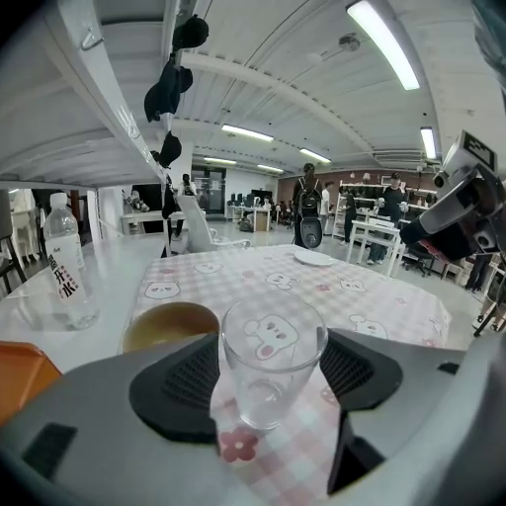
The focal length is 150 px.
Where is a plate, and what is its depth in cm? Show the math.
Pixel: (306, 257)
Opposite edges: (294, 255), (332, 262)
Span in the image = √((332 − 294)² + (262 − 255)²) = 39 px
Real span ≈ 15.3 cm
Distance from the camera = focal length × real span ÷ span in the image = 150 × 15.3 ÷ 39 = 58.8 cm
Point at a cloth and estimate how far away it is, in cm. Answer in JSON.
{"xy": [366, 295], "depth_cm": 34.1}
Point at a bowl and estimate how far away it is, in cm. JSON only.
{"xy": [177, 320], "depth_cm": 18.9}
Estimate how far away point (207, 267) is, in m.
0.435
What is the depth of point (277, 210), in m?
5.253
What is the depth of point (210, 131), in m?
3.144
